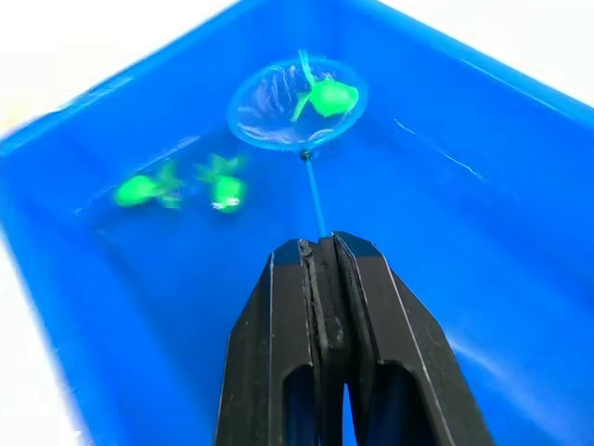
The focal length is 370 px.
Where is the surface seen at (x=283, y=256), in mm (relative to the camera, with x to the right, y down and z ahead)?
(-3, 7, 75)

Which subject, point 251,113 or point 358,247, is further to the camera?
point 251,113

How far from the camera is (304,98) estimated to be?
18.0 centimetres

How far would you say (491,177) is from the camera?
18.1cm

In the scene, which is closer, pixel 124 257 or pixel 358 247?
pixel 358 247

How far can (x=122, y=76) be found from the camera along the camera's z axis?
0.189 metres

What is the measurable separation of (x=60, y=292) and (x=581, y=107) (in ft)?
0.701

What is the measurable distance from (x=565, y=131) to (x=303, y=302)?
0.137 meters

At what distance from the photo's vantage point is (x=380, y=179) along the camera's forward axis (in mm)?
199

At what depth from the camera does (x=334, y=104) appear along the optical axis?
0.175 metres

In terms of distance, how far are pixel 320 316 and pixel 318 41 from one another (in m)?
0.197

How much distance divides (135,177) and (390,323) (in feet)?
0.648

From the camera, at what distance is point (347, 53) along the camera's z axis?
0.690 feet

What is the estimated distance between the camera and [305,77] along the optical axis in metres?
0.182

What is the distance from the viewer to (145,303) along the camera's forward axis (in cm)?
18.4

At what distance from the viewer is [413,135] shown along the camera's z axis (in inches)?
8.12

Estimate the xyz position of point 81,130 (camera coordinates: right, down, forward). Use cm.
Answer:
(-11.5, -4.8, 19.1)

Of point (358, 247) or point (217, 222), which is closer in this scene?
point (358, 247)

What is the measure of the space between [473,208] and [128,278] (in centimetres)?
18.4

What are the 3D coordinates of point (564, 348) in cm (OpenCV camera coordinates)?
(11.2, 5.4, 15.0)

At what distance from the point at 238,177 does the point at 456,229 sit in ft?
0.396
